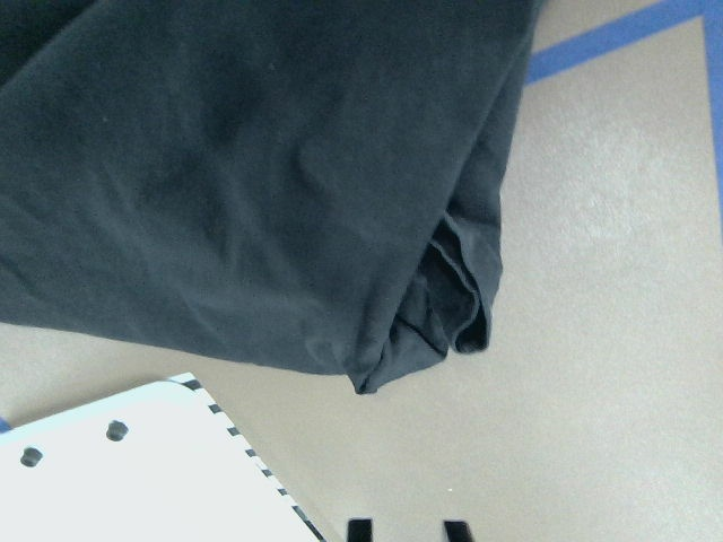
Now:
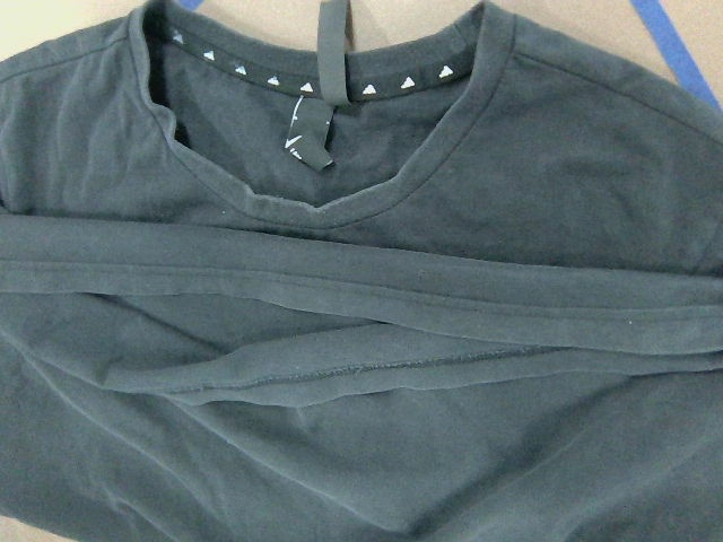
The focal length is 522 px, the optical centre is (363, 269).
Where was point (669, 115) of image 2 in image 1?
out of view
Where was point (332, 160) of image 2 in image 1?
out of view
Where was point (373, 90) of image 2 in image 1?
out of view
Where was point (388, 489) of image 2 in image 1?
out of view
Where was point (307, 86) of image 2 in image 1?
out of view
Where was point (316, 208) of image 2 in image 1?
out of view
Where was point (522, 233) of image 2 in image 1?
out of view
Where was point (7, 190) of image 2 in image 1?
out of view
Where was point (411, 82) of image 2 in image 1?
out of view
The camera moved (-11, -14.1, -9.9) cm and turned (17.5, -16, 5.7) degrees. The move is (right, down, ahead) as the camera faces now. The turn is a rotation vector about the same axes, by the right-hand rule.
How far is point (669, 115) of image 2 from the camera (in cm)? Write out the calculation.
In image 1: out of view, so can't triangulate
Estimated depth ≈ 24.3 cm
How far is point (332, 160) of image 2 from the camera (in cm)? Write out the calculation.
In image 1: out of view, so can't triangulate
Estimated depth ≈ 28.8 cm
